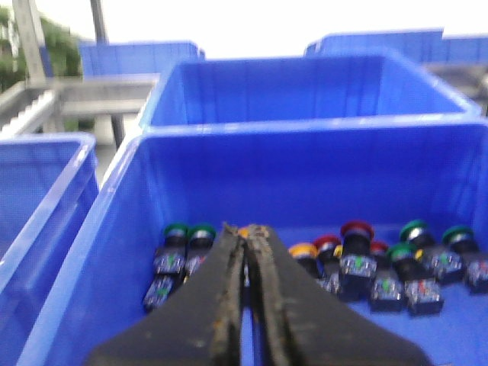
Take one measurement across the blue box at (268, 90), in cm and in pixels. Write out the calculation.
Actual size ≈ 44.1 cm
Edges: (151, 94), (447, 84)
Apparent size = √((447 − 151)² + (94 − 84)²) = 296 px
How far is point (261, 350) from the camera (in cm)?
8.1
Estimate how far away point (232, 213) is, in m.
0.503
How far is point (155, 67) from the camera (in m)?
1.434
